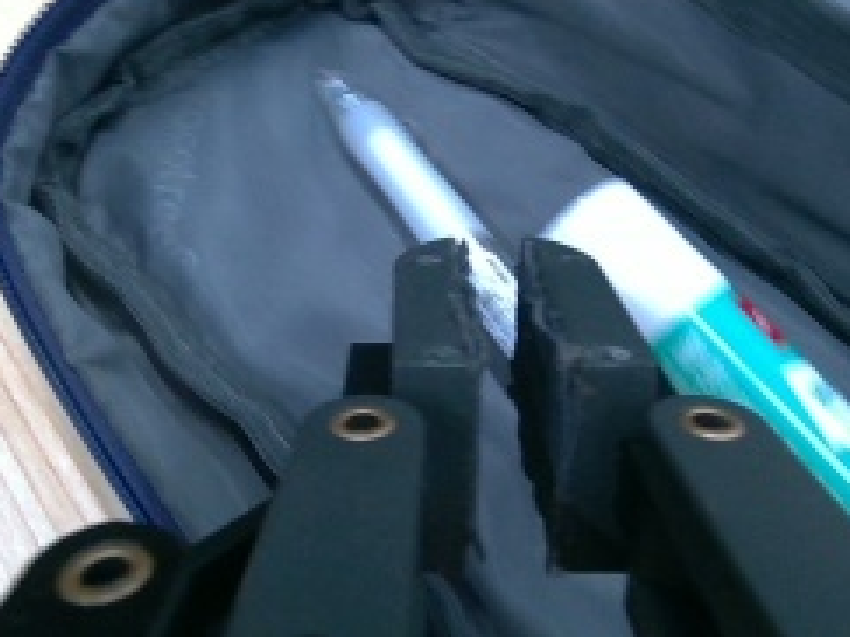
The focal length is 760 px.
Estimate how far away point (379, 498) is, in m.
0.061
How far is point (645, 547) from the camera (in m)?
0.074
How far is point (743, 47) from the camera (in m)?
0.135
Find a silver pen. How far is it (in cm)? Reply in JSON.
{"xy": [421, 197], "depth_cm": 15.1}
